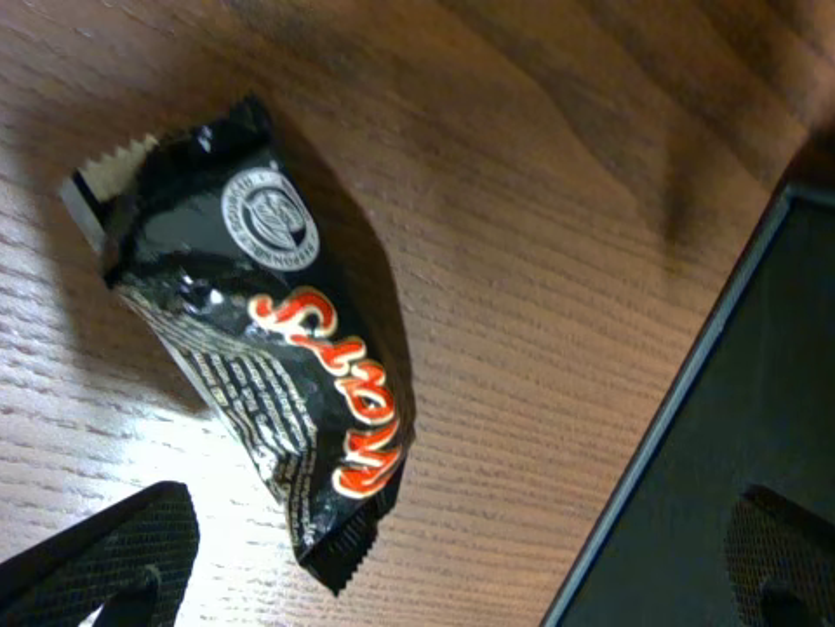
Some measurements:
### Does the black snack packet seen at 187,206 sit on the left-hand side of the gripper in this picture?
yes

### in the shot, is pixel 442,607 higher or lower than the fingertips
lower

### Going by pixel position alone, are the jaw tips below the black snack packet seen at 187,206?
yes

